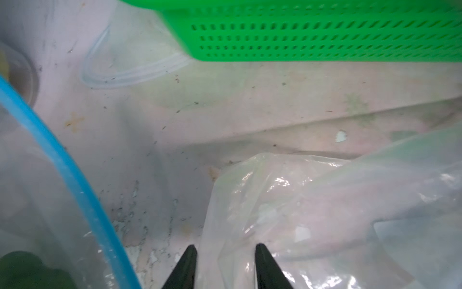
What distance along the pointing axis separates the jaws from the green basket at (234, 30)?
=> 8.3 cm
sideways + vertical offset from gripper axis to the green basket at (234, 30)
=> 0.7 cm to the right; 11.1 cm up
